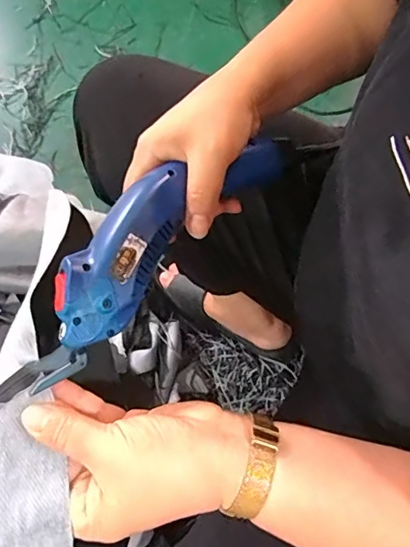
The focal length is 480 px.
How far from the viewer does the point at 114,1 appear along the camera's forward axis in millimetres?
1028

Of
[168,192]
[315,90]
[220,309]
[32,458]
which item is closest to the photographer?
[32,458]

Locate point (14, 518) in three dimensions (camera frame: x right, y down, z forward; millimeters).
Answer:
(-102, 131, 265)

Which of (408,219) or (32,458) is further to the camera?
(32,458)

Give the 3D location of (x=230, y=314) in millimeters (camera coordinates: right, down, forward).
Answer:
(36, 57, 680)

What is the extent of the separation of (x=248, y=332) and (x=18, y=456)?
17.72 inches

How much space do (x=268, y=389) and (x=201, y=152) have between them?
497 millimetres

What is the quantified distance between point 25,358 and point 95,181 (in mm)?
247

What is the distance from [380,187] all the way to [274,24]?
17.3cm

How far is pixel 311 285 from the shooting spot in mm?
385

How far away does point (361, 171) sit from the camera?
27.5 cm

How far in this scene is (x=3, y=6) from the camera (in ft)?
3.430

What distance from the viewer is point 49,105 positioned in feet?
3.141

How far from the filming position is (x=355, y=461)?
0.278 meters

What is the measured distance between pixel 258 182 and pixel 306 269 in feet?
0.266

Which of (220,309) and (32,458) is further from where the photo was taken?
(220,309)

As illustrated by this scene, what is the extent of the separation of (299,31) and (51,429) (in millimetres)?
311

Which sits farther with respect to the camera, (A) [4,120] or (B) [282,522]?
(A) [4,120]

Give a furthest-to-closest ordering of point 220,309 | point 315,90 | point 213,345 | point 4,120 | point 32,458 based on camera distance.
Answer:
point 4,120 > point 213,345 > point 220,309 > point 315,90 > point 32,458

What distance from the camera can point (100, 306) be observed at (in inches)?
11.47

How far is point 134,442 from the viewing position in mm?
259

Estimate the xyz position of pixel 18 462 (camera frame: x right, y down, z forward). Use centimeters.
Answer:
(-10.4, 10.5, 27.6)

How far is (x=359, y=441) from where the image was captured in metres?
0.297
